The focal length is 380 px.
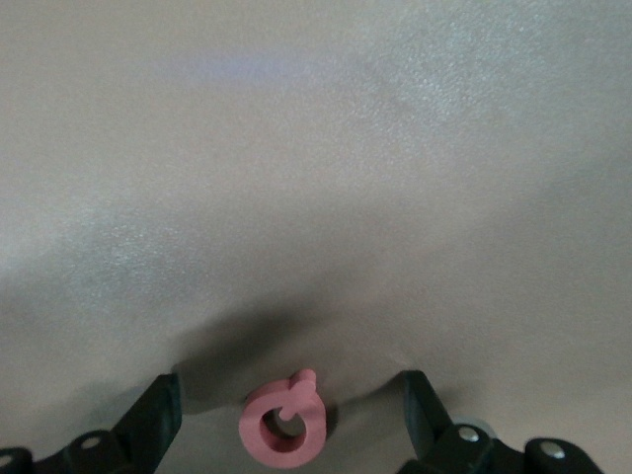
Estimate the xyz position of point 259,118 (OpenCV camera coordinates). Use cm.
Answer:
(-2.0, -4.1, 12.9)

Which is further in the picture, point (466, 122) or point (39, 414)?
point (39, 414)

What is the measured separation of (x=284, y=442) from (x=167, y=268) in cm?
8.1

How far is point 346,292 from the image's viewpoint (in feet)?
0.455

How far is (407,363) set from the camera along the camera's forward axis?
142 mm

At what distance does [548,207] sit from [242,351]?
121 mm

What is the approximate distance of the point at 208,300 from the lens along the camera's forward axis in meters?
0.141

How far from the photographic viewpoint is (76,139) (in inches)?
5.24

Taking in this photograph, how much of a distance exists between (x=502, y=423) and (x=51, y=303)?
0.178m

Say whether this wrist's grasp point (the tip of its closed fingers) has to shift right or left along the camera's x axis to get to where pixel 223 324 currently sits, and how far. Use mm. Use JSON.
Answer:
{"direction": "left", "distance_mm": 25}

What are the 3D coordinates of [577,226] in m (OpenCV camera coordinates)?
(0.090, -0.004, 0.131)

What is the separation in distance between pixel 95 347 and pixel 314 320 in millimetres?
86

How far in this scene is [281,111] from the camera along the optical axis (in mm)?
129

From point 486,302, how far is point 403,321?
30mm

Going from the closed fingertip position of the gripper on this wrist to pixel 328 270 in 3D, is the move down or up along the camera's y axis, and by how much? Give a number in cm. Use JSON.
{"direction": "up", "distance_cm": 4.8}

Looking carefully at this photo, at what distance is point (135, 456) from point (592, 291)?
0.526 feet

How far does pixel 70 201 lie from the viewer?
13.7cm

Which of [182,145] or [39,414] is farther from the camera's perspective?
[39,414]

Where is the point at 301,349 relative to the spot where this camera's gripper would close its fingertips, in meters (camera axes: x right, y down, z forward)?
(0.005, -0.018, -0.021)

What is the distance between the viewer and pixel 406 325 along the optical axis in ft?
0.459

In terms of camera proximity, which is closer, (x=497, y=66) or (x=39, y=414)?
(x=497, y=66)

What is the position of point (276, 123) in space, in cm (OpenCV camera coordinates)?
(-1.4, -3.9, 13.0)

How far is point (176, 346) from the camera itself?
0.476 ft

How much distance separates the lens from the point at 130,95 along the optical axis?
130 mm

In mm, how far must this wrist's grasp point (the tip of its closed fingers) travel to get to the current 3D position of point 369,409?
36
